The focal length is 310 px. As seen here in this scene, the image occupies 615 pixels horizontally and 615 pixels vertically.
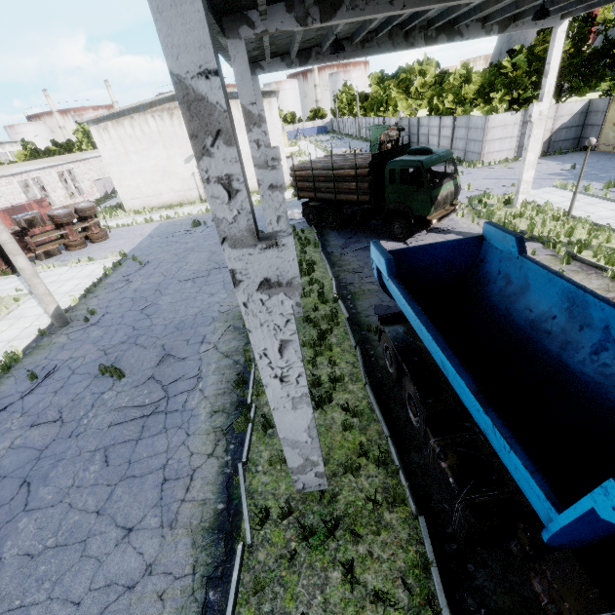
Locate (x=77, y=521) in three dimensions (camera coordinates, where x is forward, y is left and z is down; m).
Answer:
(5.99, 4.39, 4.10)

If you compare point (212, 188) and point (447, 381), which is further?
point (447, 381)

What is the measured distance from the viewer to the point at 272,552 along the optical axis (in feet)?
16.8

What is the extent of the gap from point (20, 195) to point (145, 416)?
117 ft

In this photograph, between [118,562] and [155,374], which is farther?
[155,374]

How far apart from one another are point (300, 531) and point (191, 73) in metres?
6.39

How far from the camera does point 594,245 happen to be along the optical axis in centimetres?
1226

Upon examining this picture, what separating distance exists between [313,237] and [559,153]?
2466cm

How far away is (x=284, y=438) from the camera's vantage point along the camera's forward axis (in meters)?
4.98

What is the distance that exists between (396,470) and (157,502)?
15.2ft

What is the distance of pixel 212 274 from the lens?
598 inches

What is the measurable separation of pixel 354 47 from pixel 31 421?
17176 mm

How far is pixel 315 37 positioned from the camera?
11.3m

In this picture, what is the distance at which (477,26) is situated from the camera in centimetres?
1277

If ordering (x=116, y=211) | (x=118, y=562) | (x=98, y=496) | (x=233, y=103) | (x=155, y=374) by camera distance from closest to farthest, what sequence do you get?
(x=118, y=562), (x=98, y=496), (x=155, y=374), (x=233, y=103), (x=116, y=211)

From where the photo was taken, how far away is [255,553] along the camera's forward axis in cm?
513

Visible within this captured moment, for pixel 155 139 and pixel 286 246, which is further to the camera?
pixel 155 139

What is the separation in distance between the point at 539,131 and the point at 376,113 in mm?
47494

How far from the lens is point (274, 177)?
28.1 ft

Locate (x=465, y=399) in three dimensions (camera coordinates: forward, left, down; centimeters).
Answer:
(407, -207, 120)

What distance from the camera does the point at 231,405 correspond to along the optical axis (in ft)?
25.8

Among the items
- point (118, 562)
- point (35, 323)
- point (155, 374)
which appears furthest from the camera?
point (35, 323)

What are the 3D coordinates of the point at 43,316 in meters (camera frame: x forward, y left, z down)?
(13.92, 11.73, 0.39)
